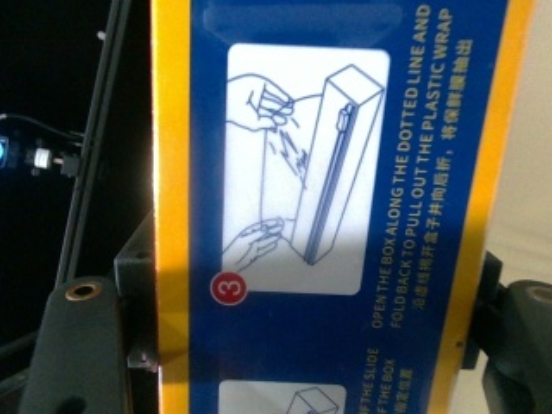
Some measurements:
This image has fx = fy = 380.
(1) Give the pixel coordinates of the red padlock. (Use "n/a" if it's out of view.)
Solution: n/a
(2) Point to the box. (Use "n/a" if it's out of view.)
Solution: (333, 207)
